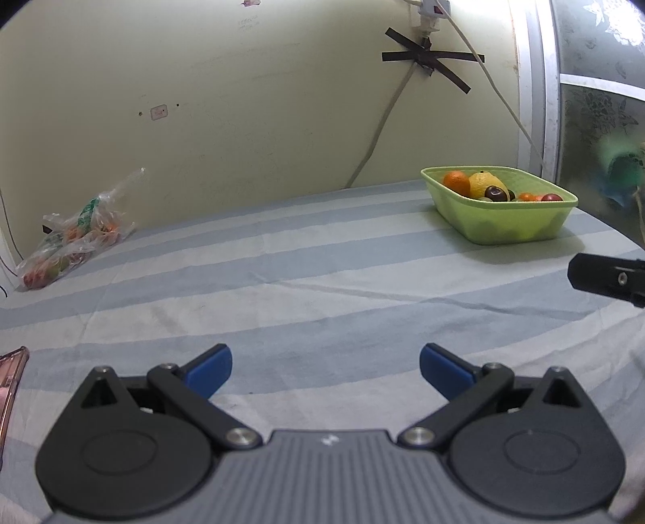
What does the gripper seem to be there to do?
It may be about to pick up or sort fruit and vegetables, though it isn't holding anything yet.
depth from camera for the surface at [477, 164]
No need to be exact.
58 cm
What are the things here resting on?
A striped cloth
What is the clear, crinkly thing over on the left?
A plastic bag with produce inside
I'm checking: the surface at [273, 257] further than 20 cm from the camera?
Yep
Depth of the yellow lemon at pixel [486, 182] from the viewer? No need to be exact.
30 cm
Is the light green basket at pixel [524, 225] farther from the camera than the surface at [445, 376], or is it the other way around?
The light green basket at pixel [524, 225]
